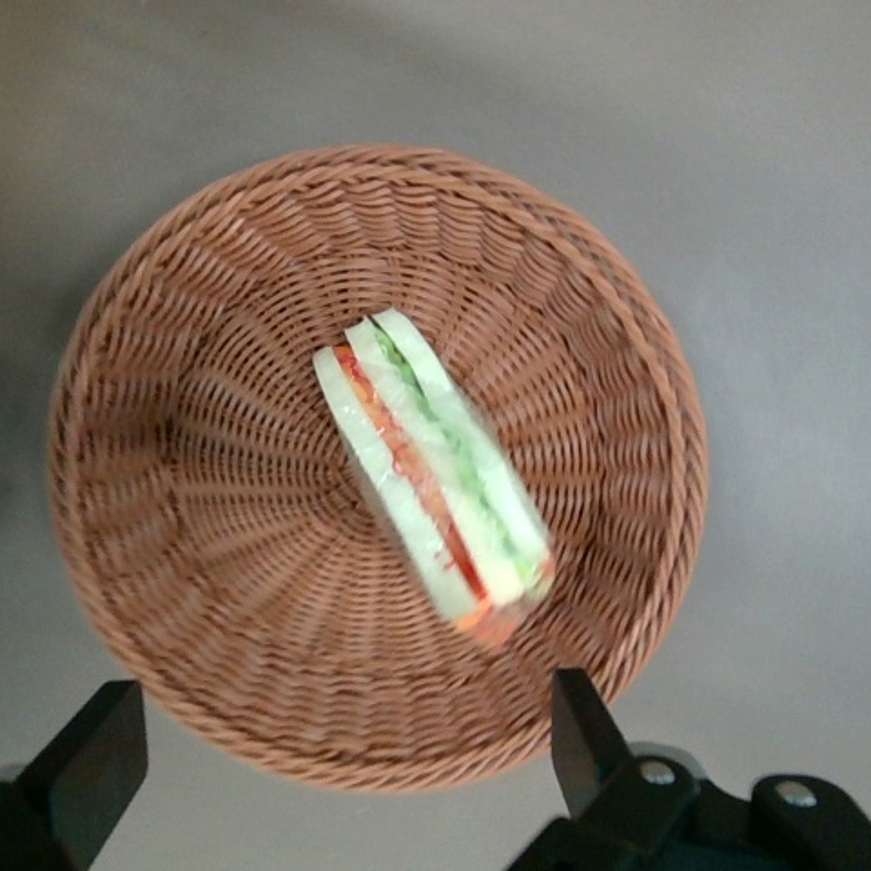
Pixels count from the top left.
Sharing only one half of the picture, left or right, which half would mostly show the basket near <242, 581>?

Left.

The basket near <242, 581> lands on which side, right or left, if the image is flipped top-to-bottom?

Left.

